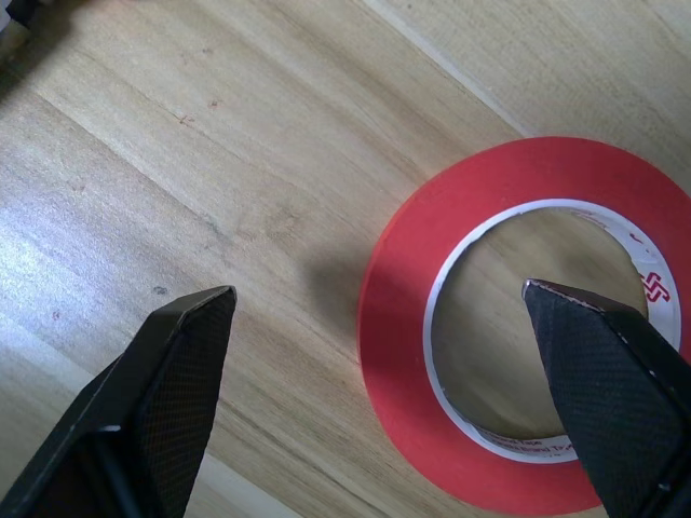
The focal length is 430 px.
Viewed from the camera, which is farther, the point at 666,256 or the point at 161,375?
the point at 666,256

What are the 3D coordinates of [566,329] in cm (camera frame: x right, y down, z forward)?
(4.5, 1.5, 8.4)

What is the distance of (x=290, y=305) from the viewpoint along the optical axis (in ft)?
0.410

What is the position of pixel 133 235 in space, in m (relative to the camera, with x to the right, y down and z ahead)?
(-0.059, -0.006, 0.121)

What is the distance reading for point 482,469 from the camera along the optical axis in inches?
4.78

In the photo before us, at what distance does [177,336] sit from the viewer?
0.228 feet

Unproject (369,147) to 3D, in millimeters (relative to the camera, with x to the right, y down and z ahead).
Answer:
(9, -32, 124)

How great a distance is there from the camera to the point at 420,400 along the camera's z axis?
0.121 m

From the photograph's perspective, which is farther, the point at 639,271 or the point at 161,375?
the point at 639,271

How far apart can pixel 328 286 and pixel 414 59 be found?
0.230 ft

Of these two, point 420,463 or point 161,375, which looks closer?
point 161,375

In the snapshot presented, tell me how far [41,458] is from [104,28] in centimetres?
11.0

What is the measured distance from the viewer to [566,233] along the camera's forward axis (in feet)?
0.411

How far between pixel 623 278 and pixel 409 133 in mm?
78

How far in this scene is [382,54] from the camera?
122 mm

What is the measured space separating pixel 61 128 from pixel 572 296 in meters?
0.135

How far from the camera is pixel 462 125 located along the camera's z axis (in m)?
0.125

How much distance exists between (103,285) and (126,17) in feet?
0.245

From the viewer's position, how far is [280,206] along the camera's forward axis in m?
0.123

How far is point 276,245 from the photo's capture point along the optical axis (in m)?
0.124
